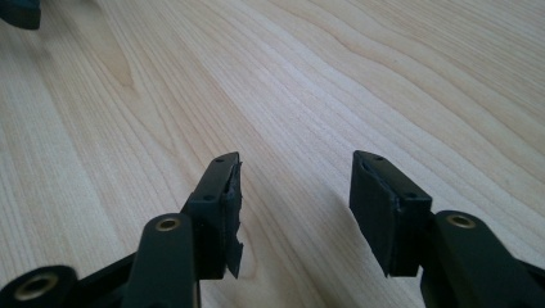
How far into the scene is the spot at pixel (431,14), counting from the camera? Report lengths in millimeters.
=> 162 mm.
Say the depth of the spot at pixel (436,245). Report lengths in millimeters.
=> I'd estimate 62 mm.
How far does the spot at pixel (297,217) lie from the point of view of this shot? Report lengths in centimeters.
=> Maybe 11.5 cm.
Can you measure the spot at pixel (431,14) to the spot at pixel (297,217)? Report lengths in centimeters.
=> Best guess: 14.3 cm.
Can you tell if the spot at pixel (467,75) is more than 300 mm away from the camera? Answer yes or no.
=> no
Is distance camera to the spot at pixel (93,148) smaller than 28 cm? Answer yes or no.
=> yes
